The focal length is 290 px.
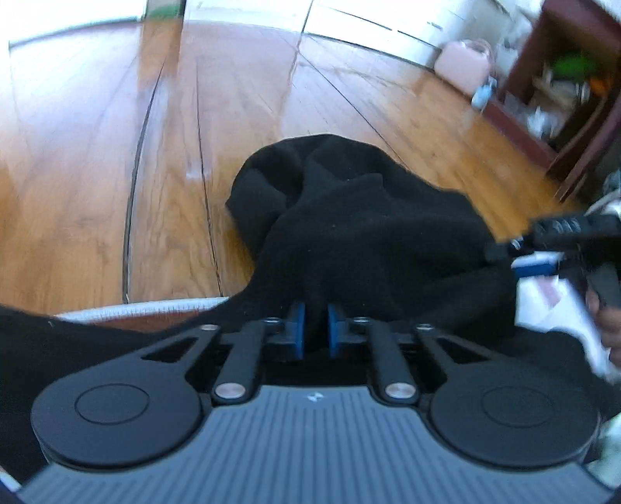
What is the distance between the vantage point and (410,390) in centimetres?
6.8

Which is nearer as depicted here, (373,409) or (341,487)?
(341,487)

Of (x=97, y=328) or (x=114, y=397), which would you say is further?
(x=97, y=328)

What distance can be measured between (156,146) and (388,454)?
35.2 cm

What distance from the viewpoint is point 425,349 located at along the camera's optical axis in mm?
88

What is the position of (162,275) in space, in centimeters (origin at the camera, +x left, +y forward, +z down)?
(10.9, 19.5, 1.6)

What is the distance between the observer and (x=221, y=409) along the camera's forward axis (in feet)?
0.202

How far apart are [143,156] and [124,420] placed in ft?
0.990

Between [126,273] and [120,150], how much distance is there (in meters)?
0.180

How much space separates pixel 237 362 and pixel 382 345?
4.6 cm

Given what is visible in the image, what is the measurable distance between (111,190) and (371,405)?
0.284 m

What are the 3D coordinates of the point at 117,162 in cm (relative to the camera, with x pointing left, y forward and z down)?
(21.0, 25.6, -10.1)

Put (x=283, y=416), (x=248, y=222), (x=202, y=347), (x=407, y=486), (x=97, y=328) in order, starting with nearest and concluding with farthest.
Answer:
(x=407, y=486) → (x=283, y=416) → (x=202, y=347) → (x=97, y=328) → (x=248, y=222)

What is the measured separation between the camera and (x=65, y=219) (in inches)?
7.58

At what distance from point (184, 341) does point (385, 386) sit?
0.220ft

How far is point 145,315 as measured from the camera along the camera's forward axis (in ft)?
0.536

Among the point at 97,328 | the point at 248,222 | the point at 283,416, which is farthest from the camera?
the point at 248,222

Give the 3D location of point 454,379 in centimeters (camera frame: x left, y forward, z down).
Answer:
(-4.1, 6.9, 3.5)

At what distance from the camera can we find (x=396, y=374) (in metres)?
0.075

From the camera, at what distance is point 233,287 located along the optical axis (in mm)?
209

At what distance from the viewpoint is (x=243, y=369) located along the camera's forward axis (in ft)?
0.254

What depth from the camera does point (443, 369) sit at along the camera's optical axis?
0.245 feet
